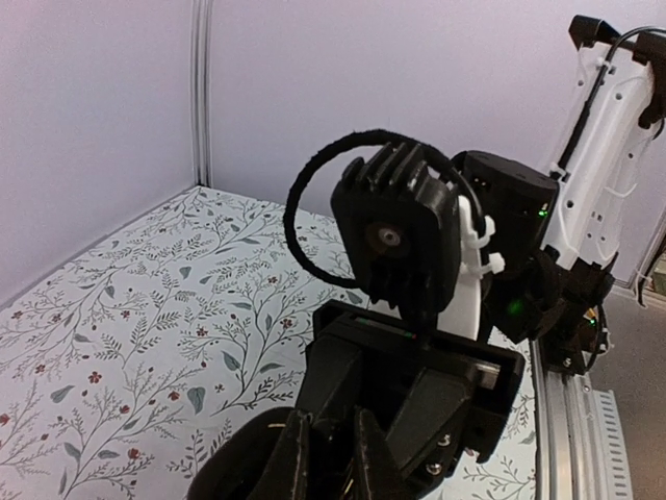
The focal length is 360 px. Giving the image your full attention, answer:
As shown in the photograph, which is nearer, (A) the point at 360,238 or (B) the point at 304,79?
(A) the point at 360,238

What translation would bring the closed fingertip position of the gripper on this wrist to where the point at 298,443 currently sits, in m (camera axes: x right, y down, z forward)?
(-0.008, -0.005, -0.018)

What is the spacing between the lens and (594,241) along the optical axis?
33.3 centimetres

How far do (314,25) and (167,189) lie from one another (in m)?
0.46

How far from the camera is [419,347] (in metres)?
0.14

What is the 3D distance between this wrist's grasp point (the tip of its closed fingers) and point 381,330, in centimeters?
6.3

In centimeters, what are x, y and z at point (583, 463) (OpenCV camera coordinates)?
(27.5, 23.6, 26.7)

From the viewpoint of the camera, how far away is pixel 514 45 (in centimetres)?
48.5

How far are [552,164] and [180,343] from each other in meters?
0.42

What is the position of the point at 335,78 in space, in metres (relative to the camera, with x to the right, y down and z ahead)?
(0.011, -0.315, 0.624)

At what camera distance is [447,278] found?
11.2 cm

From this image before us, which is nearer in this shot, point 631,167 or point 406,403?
point 406,403

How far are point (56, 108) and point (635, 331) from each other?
3.363 ft

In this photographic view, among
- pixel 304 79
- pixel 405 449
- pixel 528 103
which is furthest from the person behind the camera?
pixel 304 79

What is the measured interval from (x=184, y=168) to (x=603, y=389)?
2.919 ft

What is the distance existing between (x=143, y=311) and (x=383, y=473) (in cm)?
44.0

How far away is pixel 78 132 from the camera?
467 mm

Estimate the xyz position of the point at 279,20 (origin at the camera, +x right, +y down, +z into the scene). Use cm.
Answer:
(-10.0, -44.4, 60.3)

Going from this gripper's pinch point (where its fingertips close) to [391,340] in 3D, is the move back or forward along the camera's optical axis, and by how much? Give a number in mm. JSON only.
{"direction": "forward", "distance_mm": 51}

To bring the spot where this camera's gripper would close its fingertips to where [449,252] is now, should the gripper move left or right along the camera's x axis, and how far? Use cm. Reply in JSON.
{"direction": "right", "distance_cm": 3.5}

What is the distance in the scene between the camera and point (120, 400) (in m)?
0.30

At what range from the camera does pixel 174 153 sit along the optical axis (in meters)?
0.71

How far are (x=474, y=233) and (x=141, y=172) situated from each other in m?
0.68

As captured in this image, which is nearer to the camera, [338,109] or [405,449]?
[405,449]

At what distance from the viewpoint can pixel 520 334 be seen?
0.22m

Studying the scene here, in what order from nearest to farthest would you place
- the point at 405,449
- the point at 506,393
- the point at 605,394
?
the point at 405,449
the point at 506,393
the point at 605,394

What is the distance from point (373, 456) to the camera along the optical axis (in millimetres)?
68
